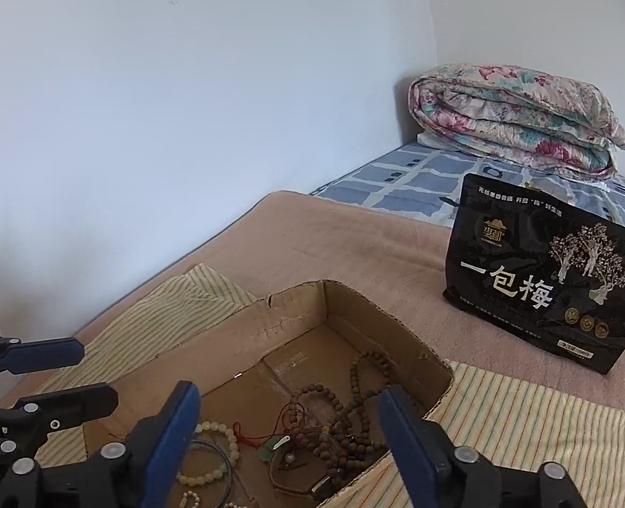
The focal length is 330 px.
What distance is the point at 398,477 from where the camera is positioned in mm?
200

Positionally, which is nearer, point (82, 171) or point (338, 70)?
point (82, 171)

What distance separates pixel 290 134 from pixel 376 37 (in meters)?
0.51

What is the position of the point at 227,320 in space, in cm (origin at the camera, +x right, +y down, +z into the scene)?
(-7.6, 5.9, 28.2)

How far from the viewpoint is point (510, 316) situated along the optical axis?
12.20 inches

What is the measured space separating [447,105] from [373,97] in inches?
10.12

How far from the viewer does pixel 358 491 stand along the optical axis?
0.643 feet

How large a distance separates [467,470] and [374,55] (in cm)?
103.6

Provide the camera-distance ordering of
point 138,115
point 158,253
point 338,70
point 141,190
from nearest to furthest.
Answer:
point 138,115
point 141,190
point 158,253
point 338,70

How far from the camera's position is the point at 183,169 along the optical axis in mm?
496

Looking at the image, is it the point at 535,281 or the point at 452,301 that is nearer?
the point at 535,281

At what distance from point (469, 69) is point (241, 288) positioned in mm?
962

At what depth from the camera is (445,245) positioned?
46.8 centimetres

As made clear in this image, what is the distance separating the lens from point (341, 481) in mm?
183

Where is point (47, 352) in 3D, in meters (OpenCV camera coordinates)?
(-0.160, 0.054, 0.145)

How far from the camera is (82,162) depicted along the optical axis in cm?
35.9

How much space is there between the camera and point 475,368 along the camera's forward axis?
274 millimetres

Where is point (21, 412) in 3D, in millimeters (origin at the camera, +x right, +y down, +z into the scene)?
(-119, 60, 83)

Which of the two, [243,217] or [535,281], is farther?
[243,217]

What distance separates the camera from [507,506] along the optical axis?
0.173 feet

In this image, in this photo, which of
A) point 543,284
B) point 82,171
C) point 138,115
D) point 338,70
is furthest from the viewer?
point 338,70

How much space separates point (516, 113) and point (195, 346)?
1.06 m

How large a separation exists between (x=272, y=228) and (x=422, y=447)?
0.51 meters
